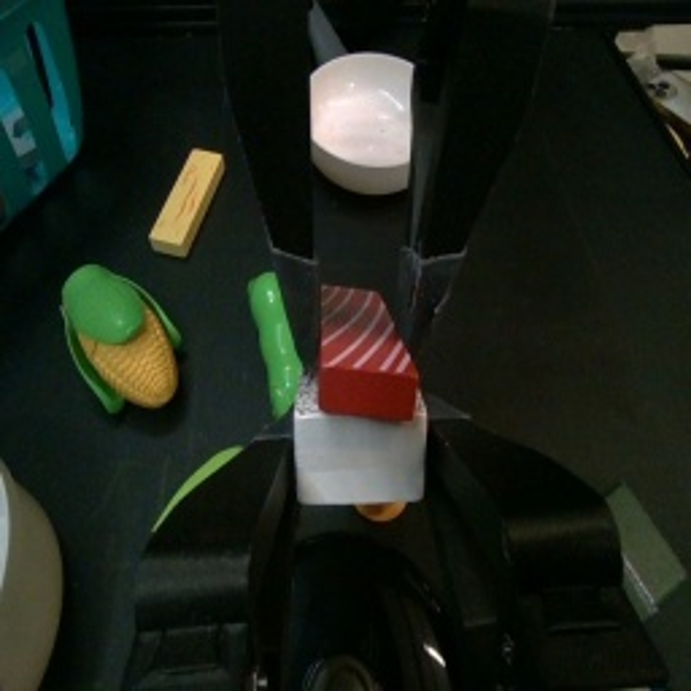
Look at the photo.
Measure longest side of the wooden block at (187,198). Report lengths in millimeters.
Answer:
77 mm.
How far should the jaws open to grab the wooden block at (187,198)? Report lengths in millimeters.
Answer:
28 mm.
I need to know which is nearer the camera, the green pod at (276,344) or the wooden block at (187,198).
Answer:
The green pod.
